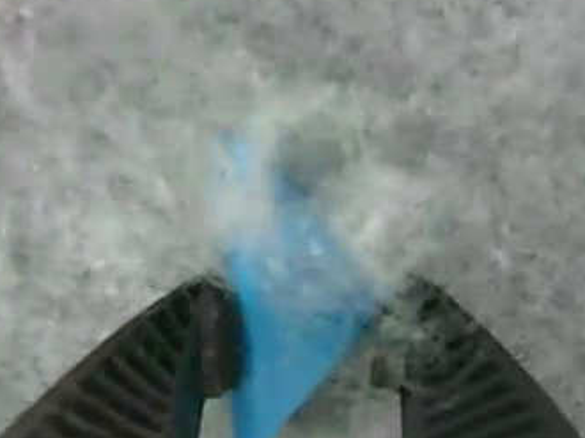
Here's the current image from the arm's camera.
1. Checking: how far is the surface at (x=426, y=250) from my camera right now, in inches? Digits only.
4.8
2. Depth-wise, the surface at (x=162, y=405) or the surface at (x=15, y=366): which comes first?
surface at (x=162, y=405)
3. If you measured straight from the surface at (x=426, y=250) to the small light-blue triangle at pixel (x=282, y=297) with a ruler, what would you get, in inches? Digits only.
0.9
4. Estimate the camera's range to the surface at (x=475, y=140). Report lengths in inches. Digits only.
4.7
